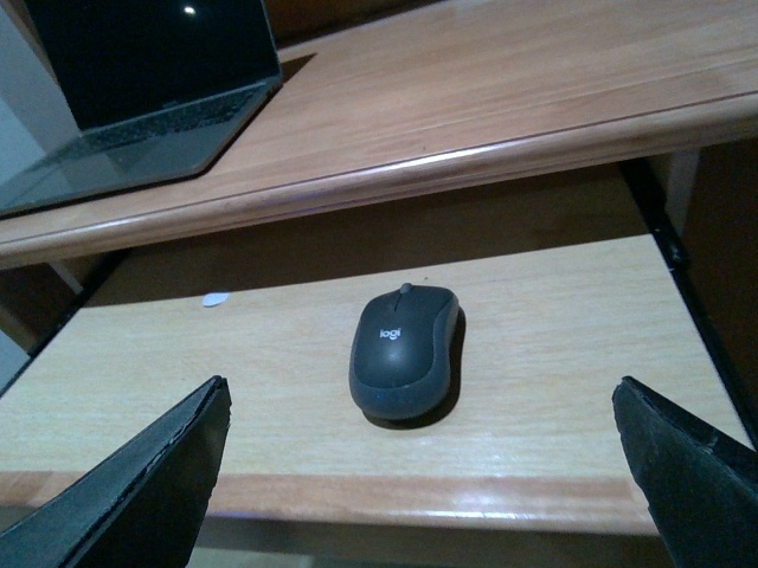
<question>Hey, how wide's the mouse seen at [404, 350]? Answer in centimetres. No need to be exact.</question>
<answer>5 centimetres</answer>
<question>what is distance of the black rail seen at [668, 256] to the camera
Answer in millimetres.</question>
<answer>278 millimetres</answer>
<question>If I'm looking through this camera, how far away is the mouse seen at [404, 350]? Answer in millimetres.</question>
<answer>235 millimetres</answer>
